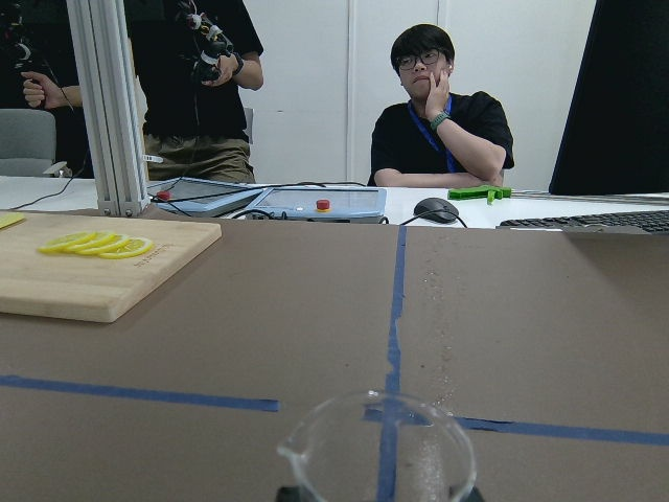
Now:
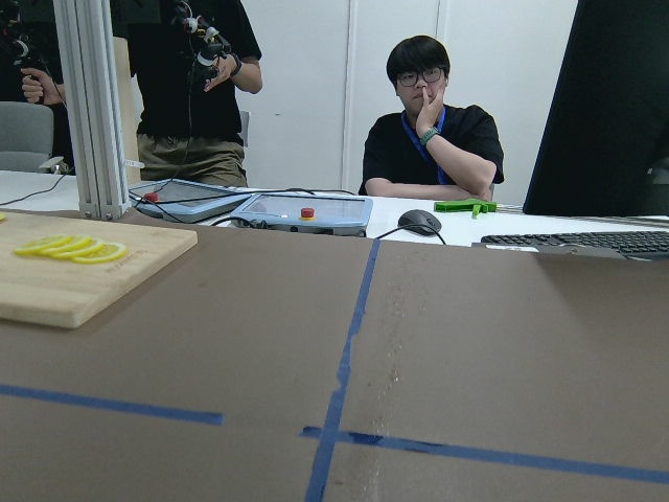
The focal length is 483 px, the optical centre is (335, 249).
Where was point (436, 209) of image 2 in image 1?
[450, 197]
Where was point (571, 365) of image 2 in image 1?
[625, 339]
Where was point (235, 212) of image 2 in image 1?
[250, 207]
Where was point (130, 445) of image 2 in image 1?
[186, 435]
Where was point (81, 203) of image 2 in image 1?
[99, 201]
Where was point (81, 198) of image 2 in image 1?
[99, 196]
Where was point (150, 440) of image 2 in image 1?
[206, 430]
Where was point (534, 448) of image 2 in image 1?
[605, 422]
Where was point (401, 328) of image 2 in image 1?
[444, 310]
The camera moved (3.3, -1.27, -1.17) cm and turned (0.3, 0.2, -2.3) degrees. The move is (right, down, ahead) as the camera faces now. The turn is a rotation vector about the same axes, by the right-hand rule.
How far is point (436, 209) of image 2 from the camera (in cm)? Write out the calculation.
Same point in image 1: (450, 197)
Lens distortion: small
With the camera's turn undone = (450, 197) rotated by (-0.3, -0.2, 2.3) degrees = (450, 204)
Disparity in x = 450 - 436 = 14 px
Pixels from centre = 450 - 335 = 115 px
Depth = (focal length × move right - pixels from centre × move ahead) / disparity = (483 × 3.3 - 115 × (-1.17)) / 14 = (1593.9 - (-134.55)) / 14 = 1728.45 / 14 = 123.5 cm
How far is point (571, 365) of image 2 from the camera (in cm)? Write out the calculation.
Same point in image 1: (625, 339)
Lens distortion: small
With the camera's turn undone = (625, 339) rotated by (-0.3, -0.2, 2.3) degrees = (619, 353)
Disparity in x = 619 - 571 = 48 px
Pixels from centre = 619 - 335 = 284 px
Depth = (focal length × move right - pixels from centre × move ahead) / disparity = (483 × 3.3 - 284 × (-1.17)) / 48 = (1593.9 - (-332.28)) / 48 = 1926.18 / 48 = 40.1 cm
